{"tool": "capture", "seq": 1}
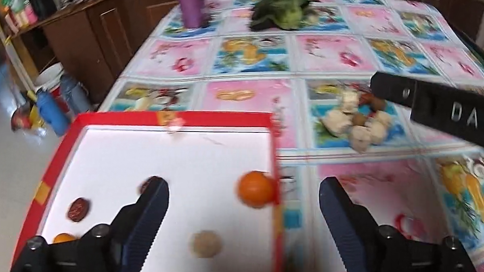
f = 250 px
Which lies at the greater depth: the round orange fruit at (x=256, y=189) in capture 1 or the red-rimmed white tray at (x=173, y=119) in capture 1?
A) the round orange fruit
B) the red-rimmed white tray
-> B) the red-rimmed white tray
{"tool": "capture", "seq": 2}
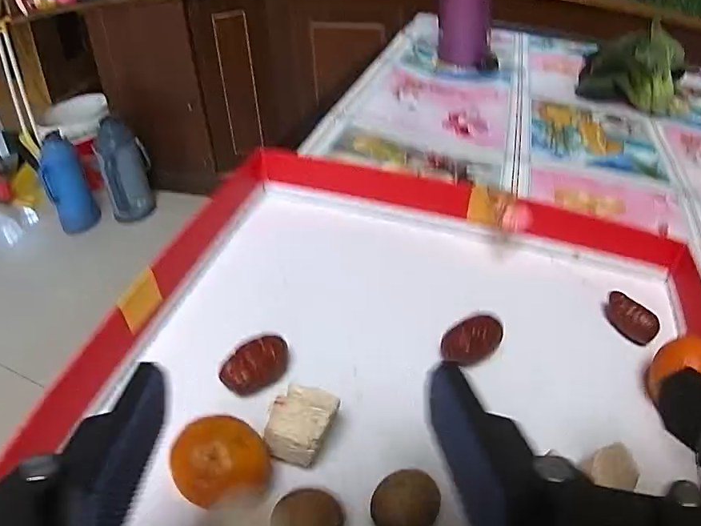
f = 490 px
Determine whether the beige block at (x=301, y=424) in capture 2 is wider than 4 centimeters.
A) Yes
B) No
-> B) No
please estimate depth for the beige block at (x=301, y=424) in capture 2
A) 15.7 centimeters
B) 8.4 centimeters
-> A) 15.7 centimeters
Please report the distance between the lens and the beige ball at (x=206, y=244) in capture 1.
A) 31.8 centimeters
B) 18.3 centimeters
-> B) 18.3 centimeters
